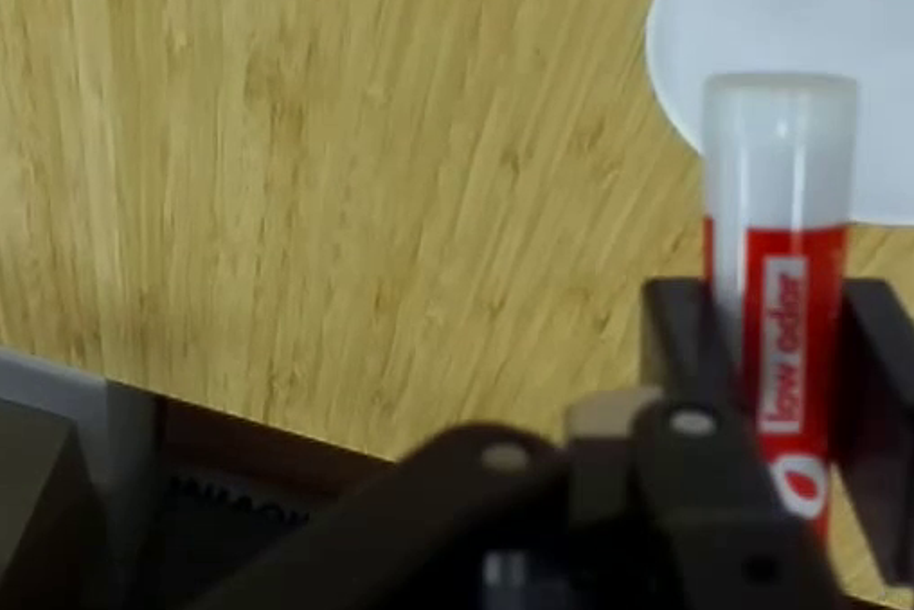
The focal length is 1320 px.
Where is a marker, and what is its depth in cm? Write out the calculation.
Pixel: (776, 116)
Edge pixels: (713, 300), (839, 307)
Size in pixels = √((839 - 713)² + (307 - 300)²) = 126 px
Physical size ≈ 1.5 cm
Depth = focal length · physical size / size in pixels = 1320 · 1.5 / 126 = 15.7 cm
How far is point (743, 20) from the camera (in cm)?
20.5
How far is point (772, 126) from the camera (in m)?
0.154
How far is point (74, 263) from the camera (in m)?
0.444
